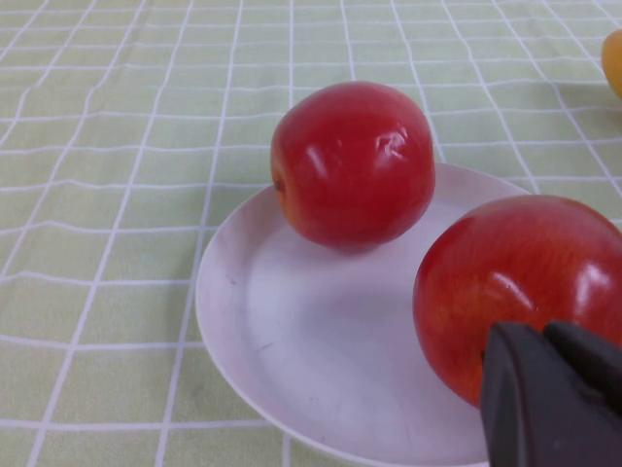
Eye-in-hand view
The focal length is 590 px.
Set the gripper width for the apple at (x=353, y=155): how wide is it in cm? 7.2
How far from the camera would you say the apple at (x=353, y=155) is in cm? 24.5
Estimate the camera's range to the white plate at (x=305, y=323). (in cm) 27.1
